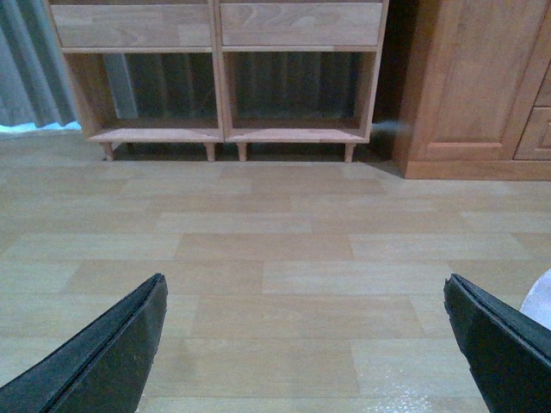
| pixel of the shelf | (217, 77) |
